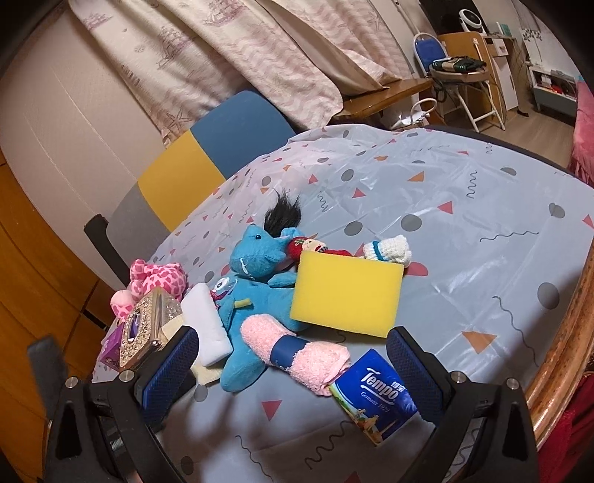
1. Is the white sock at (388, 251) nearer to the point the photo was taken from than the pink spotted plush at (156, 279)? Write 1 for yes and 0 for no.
1
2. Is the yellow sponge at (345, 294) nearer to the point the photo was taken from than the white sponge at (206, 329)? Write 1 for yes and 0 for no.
1
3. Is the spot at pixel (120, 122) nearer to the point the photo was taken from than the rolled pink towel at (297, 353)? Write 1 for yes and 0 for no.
0
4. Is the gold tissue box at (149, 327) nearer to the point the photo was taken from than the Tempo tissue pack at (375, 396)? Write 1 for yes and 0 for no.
0
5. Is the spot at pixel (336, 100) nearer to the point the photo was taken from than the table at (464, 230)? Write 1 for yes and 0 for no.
0
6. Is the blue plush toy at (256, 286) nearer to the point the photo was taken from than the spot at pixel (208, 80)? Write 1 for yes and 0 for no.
1
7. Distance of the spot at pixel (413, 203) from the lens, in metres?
0.298
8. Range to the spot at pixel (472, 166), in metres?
0.265
